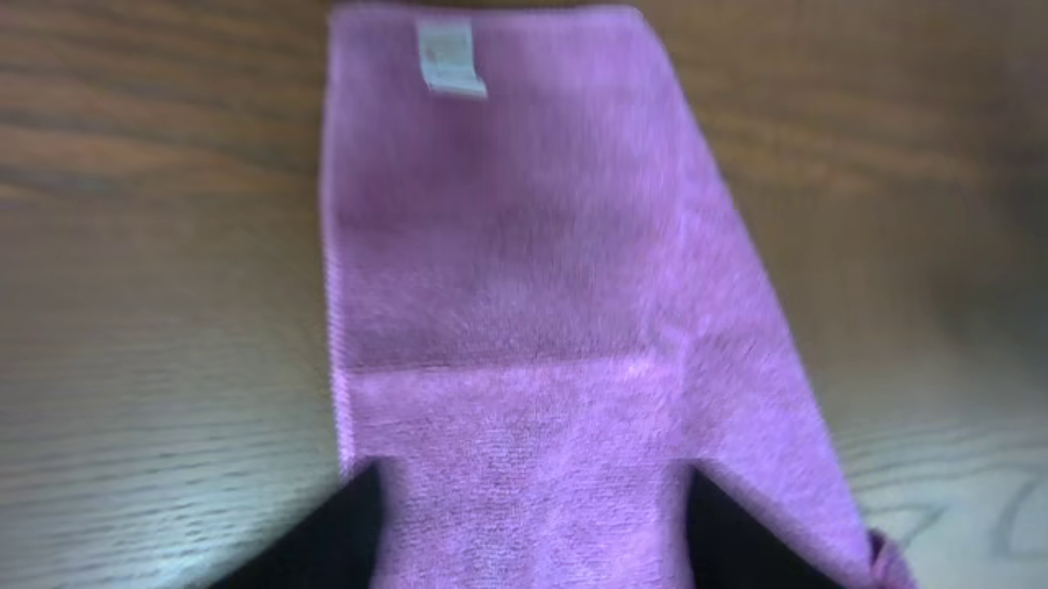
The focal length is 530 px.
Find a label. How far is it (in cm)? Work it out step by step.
Pixel: (446, 38)
Edge pixels: (421, 62), (474, 58)
Size in the image = √((474 - 421)² + (62 - 58)²) = 53 px
Actual size ≈ 2.0 cm
Distance = focal length · actual size / size in the image = 530 · 2.0 / 53 = 20.0 cm
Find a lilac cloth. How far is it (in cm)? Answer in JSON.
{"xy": [565, 360], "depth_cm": 21.5}
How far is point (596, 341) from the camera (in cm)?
21.9
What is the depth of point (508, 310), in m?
0.207
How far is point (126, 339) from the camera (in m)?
0.170
